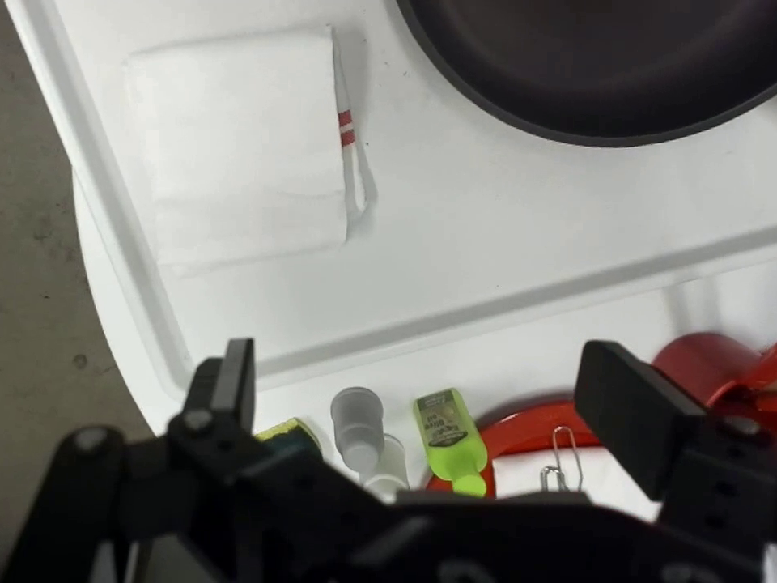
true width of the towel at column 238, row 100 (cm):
16
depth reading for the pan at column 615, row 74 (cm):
42
